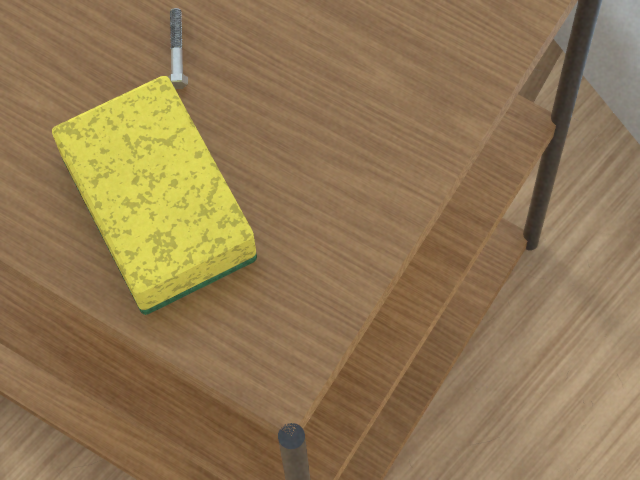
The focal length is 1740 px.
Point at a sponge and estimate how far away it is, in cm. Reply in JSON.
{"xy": [155, 194], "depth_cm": 81.6}
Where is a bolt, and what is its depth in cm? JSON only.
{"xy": [176, 50], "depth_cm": 87.3}
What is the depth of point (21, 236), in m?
0.847
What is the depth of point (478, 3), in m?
0.887
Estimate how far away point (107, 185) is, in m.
0.818
